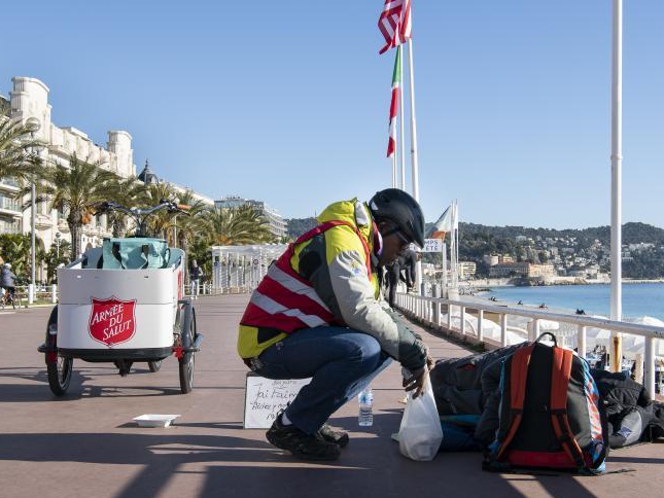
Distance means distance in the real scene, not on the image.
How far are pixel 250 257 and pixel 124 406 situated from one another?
5488cm

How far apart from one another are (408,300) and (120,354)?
20.6 metres

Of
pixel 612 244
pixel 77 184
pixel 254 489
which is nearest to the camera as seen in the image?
pixel 254 489

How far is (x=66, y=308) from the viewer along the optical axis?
7.00 metres

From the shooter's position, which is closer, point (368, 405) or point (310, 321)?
point (310, 321)

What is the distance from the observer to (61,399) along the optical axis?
7305mm

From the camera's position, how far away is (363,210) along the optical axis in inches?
182

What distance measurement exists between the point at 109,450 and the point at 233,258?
197 ft

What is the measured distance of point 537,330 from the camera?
8943 mm

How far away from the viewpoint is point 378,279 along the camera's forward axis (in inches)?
193

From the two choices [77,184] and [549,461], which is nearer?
[549,461]

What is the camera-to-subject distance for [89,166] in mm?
45911

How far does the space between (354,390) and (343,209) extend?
1.07m

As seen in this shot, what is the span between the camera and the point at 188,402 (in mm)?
7224

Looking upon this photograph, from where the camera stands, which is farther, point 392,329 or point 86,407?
point 86,407

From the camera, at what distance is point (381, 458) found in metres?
4.89

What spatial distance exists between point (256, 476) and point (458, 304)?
34.9 ft

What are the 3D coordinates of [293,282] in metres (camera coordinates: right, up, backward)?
(-0.22, -0.19, -4.73)

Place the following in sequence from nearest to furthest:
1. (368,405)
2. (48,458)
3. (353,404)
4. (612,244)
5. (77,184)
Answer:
(48,458) → (368,405) → (353,404) → (612,244) → (77,184)

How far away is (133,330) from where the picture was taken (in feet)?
23.2

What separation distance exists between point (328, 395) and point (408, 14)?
59.1ft

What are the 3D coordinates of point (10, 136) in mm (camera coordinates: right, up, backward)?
(-14119, 4973, -37008)

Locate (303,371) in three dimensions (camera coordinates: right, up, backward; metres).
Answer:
(-0.17, -0.72, -4.75)
